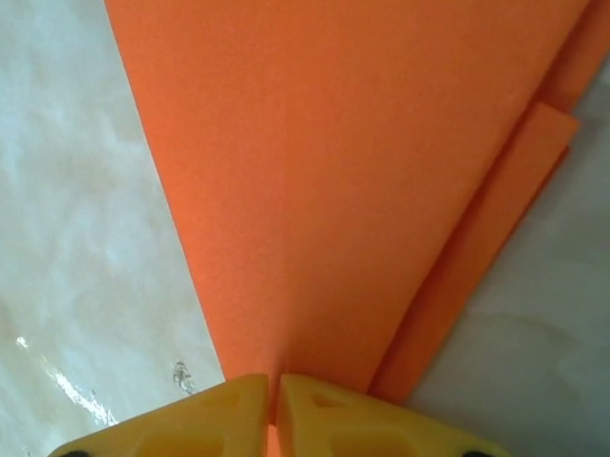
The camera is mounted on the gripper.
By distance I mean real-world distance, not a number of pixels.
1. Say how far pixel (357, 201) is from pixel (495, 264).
Approx. 2.1cm.
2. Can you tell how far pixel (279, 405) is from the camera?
Approx. 8.8cm.
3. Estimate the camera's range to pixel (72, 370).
Approx. 13.0cm.
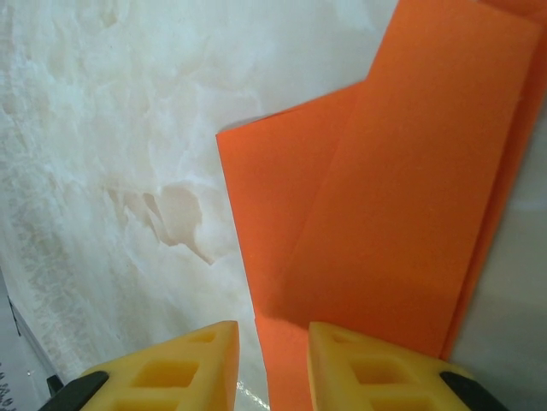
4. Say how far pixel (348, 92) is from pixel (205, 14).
Approx. 5.0cm.
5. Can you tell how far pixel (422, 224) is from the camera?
Approx. 6.3cm.
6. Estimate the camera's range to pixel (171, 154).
Approx. 11.8cm.
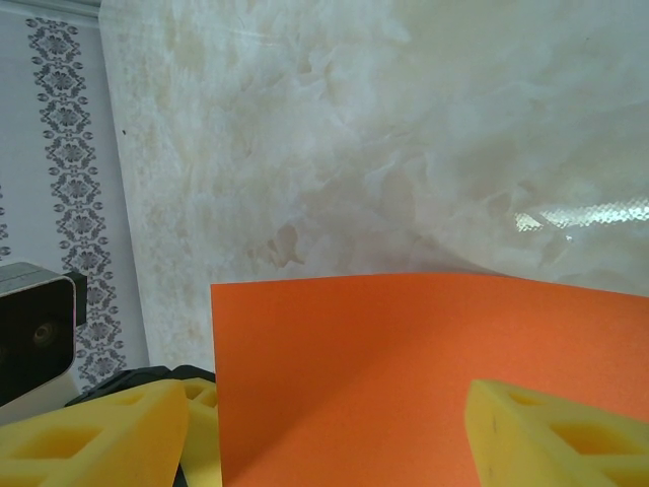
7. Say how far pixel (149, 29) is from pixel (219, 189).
Approx. 23.7cm.
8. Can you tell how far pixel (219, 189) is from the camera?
Approx. 34.0cm.
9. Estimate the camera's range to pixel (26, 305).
Approx. 12.6cm.
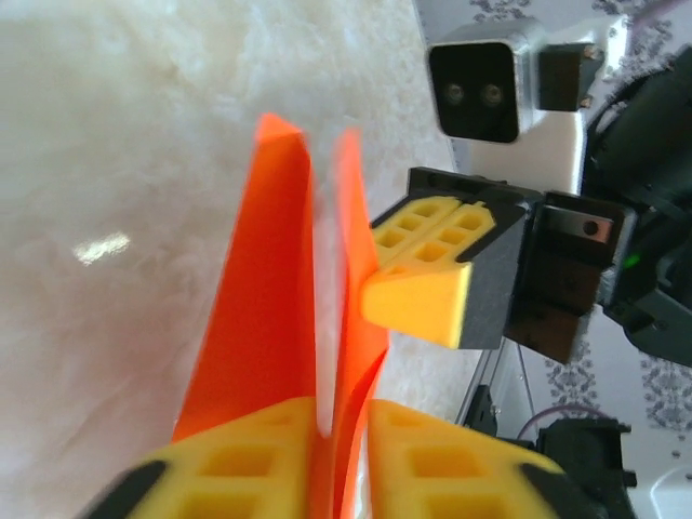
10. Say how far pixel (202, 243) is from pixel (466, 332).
Approx. 12.6cm.
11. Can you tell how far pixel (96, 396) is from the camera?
Approx. 15.4cm.
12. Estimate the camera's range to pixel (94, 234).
Approx. 16.0cm.
